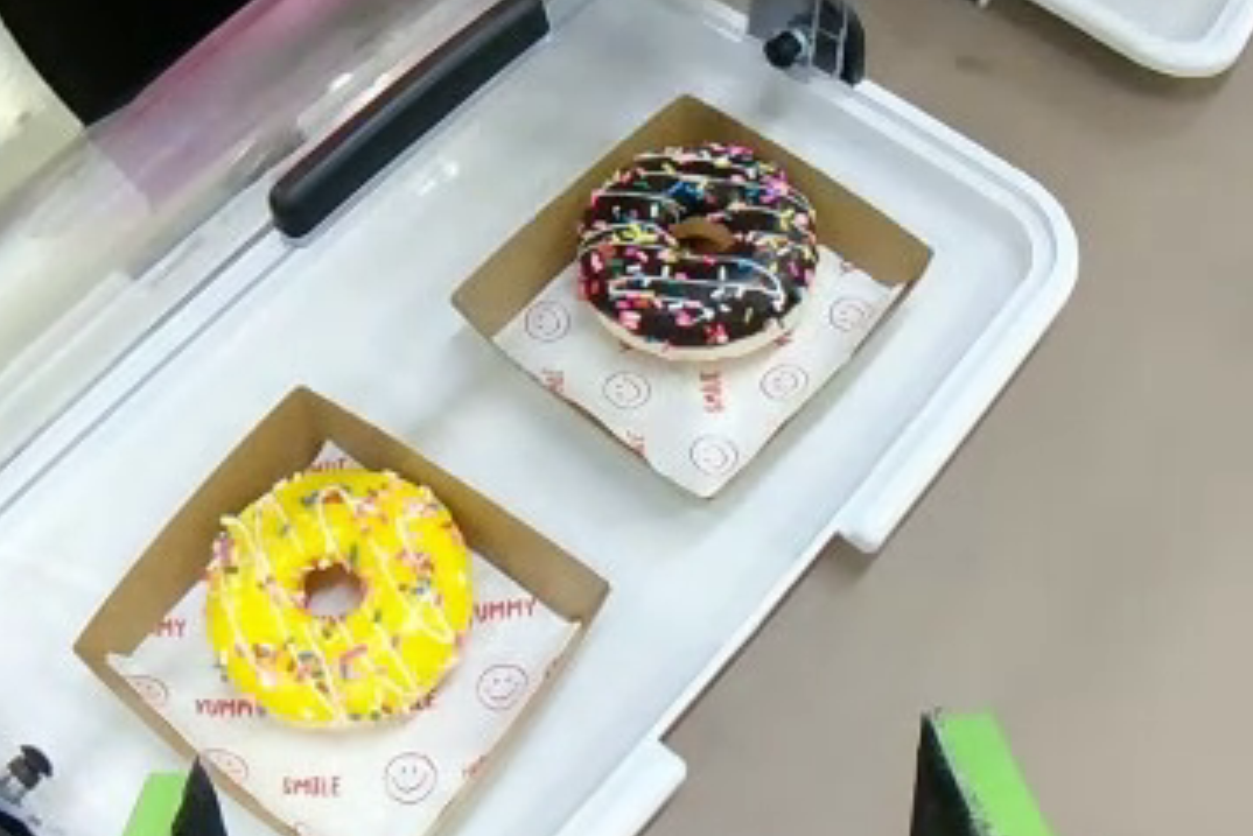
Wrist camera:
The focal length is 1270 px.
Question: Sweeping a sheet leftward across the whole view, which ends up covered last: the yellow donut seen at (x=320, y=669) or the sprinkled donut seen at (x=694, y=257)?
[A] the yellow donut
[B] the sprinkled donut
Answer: [A] the yellow donut

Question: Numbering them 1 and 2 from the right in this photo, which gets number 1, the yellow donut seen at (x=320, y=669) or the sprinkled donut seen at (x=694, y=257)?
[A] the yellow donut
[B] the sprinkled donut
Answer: [B] the sprinkled donut

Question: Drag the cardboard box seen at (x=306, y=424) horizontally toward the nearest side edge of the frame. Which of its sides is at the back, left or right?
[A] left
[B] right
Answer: [B] right

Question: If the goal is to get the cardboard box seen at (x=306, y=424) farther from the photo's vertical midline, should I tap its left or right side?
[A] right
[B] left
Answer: [A] right

